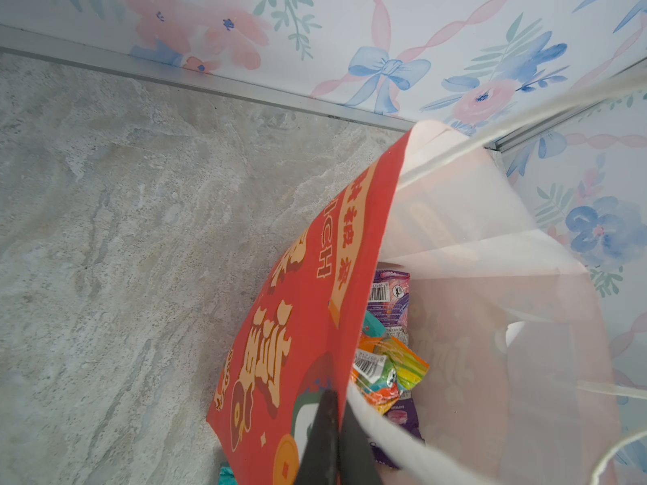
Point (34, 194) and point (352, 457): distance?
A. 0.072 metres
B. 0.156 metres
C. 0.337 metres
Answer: C
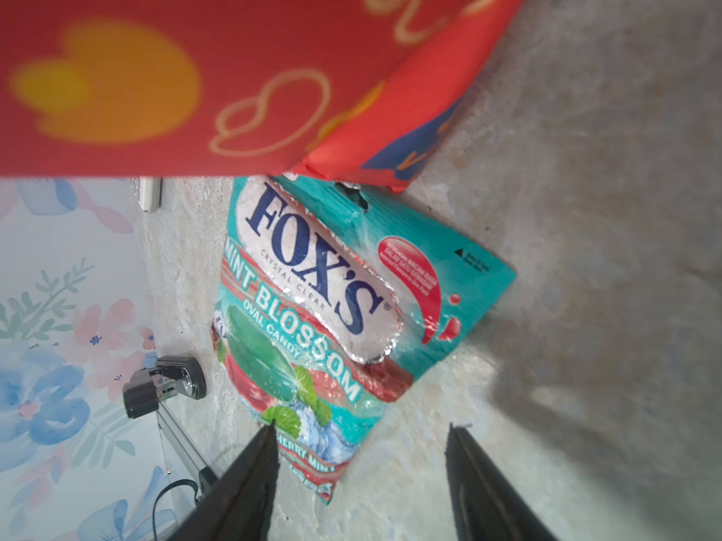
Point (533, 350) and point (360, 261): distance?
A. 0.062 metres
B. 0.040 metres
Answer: A
